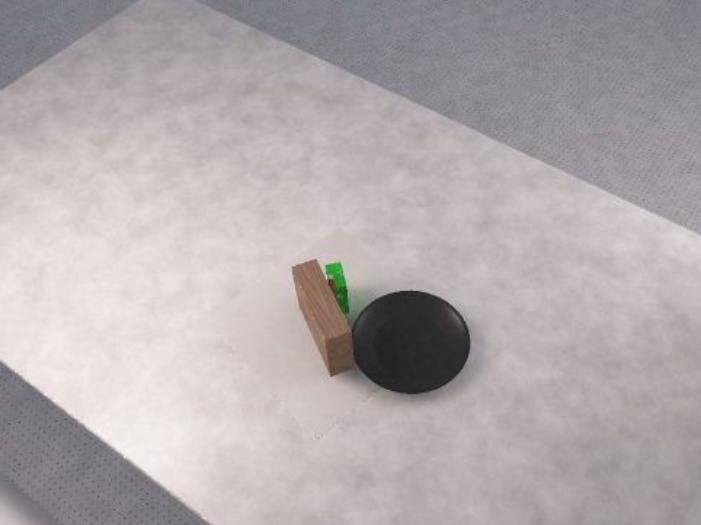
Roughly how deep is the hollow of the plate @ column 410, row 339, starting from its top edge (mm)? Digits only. 19
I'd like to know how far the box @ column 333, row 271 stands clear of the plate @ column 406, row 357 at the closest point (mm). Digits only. 24
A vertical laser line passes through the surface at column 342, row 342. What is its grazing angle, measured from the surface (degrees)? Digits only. 1
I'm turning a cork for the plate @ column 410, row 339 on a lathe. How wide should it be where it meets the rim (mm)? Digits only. 199
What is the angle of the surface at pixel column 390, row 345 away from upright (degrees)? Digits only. 90
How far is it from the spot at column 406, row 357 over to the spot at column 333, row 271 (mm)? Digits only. 191
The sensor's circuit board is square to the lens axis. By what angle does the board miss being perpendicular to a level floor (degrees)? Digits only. 53
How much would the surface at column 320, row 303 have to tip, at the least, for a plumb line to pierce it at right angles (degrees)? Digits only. 0
